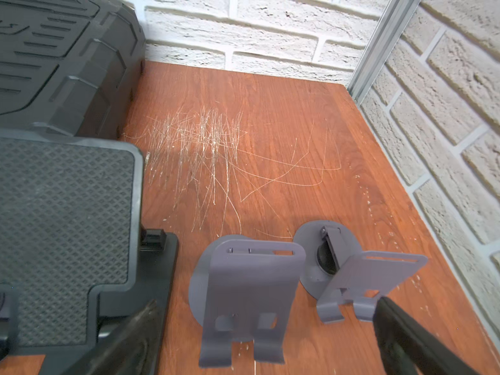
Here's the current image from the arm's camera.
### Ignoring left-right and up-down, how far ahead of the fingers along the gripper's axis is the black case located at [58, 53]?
Approximately 16.6 centimetres

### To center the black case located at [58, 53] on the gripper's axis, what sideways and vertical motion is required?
Left by 19.7 centimetres, up by 10.3 centimetres

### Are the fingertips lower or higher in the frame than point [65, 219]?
Lower

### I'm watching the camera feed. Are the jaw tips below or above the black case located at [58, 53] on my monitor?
Below

